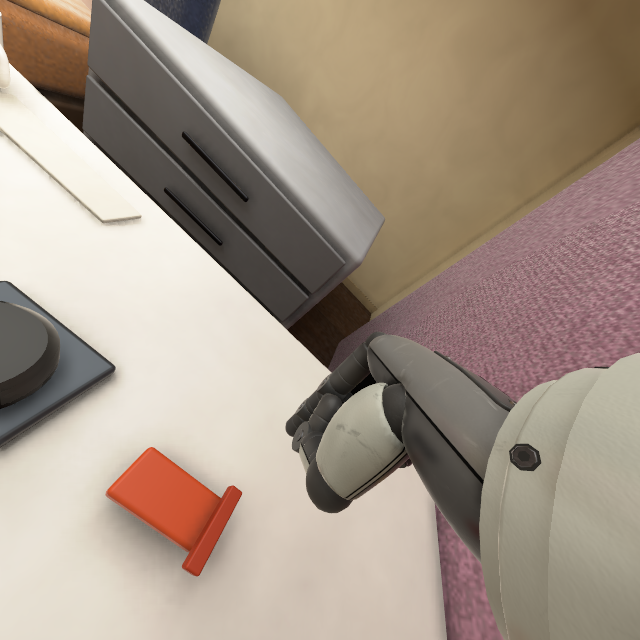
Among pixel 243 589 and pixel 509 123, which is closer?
pixel 243 589

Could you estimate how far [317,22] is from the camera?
1.74 metres

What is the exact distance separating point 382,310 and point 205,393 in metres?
2.42

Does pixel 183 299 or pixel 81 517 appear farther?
pixel 183 299

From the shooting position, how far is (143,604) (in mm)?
183

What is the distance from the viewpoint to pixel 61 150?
0.34m

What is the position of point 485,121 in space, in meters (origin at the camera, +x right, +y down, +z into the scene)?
(1.239, -1.486, 1.720)

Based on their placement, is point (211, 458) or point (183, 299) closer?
point (211, 458)

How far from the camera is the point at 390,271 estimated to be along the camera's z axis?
2.47m

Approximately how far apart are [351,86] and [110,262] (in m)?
2.44

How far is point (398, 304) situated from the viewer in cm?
146.7

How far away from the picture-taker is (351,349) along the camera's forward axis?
1.49m

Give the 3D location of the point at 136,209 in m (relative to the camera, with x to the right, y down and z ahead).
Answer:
(-0.303, -0.182, 0.379)

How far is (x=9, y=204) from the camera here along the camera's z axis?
267 mm

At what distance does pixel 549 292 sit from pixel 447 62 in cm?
202.1

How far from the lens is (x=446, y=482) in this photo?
5.0 centimetres

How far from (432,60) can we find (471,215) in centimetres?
114.4

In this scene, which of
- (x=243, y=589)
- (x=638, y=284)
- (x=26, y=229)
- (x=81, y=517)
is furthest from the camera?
(x=638, y=284)

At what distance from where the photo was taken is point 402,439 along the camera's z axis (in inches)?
2.72

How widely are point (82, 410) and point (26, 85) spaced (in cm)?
54.2

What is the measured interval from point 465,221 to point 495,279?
1.50m

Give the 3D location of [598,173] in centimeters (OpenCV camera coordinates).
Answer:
(111.0, -58.4, 91.6)

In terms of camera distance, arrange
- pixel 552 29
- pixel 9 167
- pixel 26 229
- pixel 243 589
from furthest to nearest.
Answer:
pixel 552 29 > pixel 9 167 > pixel 26 229 > pixel 243 589
